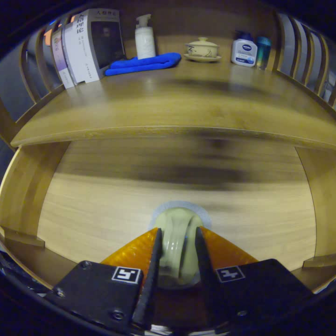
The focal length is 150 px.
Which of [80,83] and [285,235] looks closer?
[285,235]

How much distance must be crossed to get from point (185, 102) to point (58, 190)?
0.857 feet

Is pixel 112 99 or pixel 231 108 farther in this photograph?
pixel 112 99

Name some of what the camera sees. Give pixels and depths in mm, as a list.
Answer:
- knob (179,233): 124 mm
- drawer (110,206): 193 mm
- countertop (180,106): 119 mm

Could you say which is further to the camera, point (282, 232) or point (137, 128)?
point (282, 232)

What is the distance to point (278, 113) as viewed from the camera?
0.110 m

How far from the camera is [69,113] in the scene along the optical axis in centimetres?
14.4

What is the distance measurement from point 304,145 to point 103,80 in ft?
1.047

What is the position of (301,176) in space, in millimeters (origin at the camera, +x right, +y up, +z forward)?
(228, -16, 180)

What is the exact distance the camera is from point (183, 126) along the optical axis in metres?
0.103

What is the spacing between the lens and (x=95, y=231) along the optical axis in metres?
0.172

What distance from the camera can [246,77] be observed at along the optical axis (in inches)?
7.30

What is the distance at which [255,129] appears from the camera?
0.097 m

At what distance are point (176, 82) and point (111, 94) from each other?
3.27 inches

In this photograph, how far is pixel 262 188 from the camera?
0.181 meters

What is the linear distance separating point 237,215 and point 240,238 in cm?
3.5

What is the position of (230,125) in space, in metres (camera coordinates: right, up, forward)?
(0.046, 0.037, 0.101)

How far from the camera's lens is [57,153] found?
0.249m
